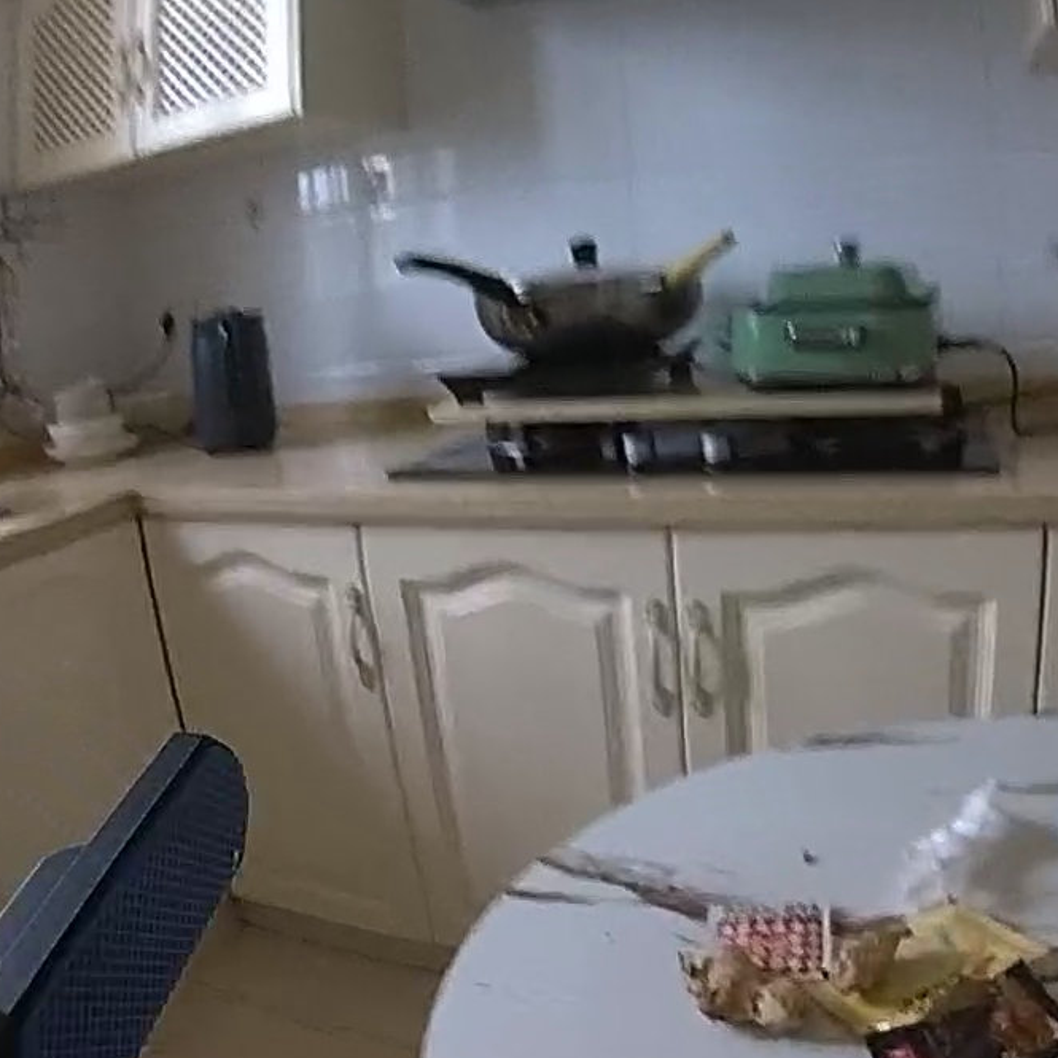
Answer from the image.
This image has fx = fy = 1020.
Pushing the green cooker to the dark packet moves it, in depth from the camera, closer
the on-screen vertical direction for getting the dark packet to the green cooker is up
